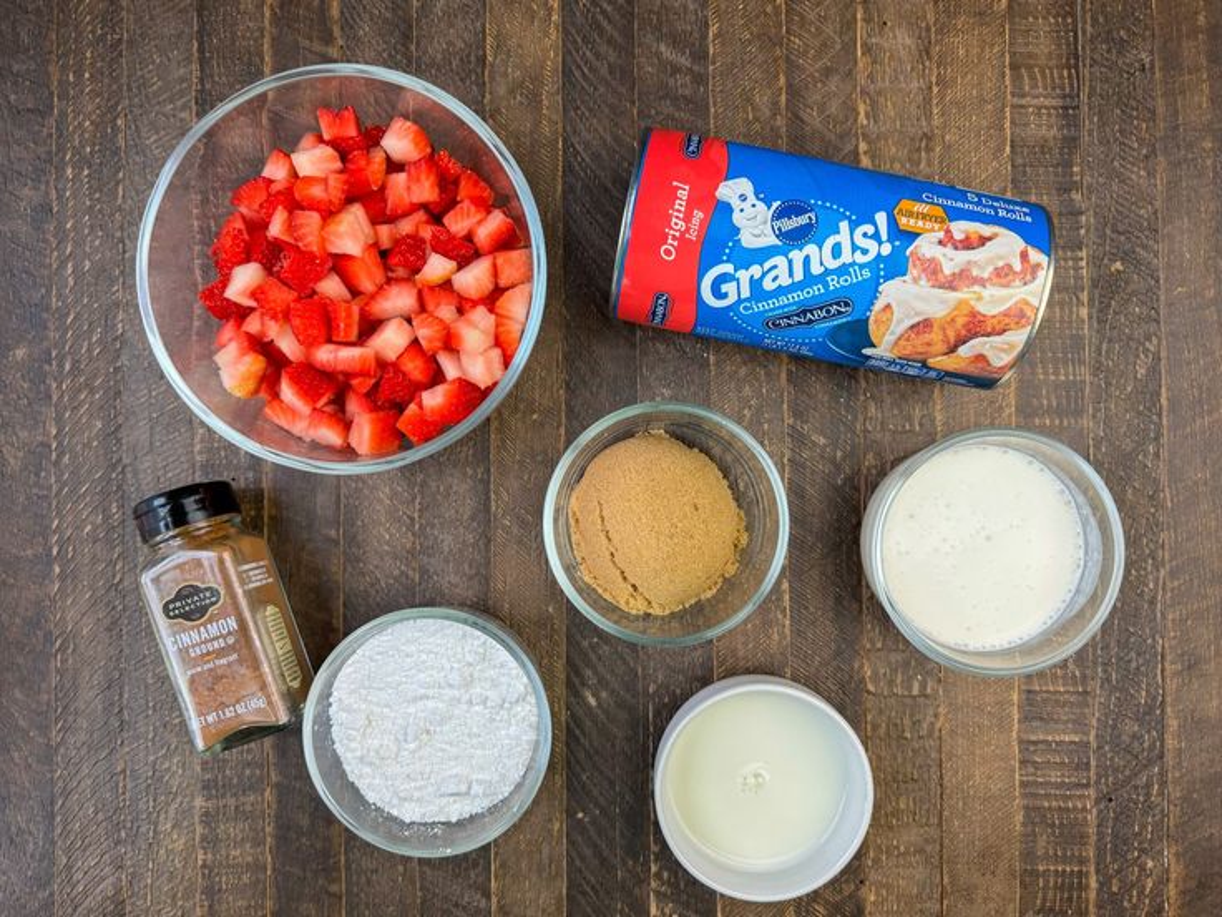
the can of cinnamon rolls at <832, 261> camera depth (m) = 0.505
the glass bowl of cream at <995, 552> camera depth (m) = 0.542
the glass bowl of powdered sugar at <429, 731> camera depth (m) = 0.548
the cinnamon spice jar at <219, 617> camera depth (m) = 0.531
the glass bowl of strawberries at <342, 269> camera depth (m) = 0.526
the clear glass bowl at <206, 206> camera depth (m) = 0.548
